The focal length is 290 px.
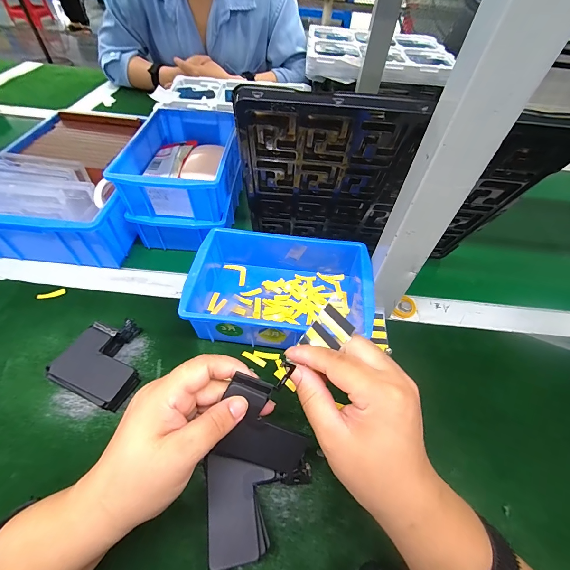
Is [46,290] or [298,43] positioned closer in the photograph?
[46,290]

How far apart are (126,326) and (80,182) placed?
232 millimetres

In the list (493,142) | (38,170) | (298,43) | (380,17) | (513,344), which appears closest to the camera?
(493,142)

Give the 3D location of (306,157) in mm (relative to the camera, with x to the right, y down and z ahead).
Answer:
(21, -123, 285)

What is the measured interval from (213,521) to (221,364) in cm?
12.3

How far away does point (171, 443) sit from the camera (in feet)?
0.561

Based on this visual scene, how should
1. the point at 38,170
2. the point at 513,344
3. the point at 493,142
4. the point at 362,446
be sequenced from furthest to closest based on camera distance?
the point at 38,170 → the point at 513,344 → the point at 493,142 → the point at 362,446

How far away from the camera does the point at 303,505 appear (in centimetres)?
24.9

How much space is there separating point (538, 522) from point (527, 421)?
8.7cm

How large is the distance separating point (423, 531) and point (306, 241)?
28.1 cm

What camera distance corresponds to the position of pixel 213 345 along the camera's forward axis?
0.340 meters

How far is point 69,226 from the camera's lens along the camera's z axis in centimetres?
34.1

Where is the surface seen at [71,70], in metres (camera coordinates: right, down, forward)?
(-0.607, -0.609, 0.847)

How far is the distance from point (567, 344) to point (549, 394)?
10.1 centimetres

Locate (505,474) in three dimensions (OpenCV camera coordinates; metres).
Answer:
(0.206, 0.177, 0.268)

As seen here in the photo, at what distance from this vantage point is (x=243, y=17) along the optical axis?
2.327ft

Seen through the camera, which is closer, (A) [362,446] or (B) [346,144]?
(A) [362,446]

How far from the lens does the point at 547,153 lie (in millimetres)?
254

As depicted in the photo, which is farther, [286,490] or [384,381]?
[286,490]

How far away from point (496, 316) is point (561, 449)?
15.6 centimetres

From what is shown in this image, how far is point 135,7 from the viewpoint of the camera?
0.709 metres

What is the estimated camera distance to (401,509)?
0.160 m

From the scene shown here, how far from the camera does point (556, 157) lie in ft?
0.838
